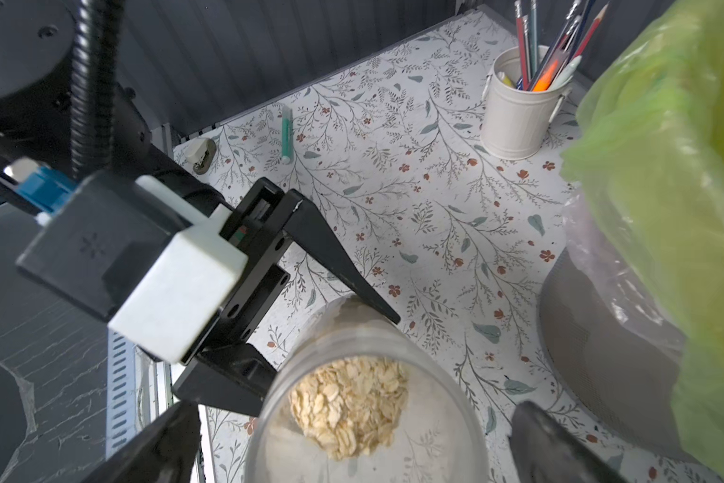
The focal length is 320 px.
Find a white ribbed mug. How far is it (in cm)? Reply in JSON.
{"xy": [519, 113], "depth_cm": 42.0}
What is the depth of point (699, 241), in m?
0.129
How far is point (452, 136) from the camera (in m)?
0.536
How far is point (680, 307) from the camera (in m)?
0.144
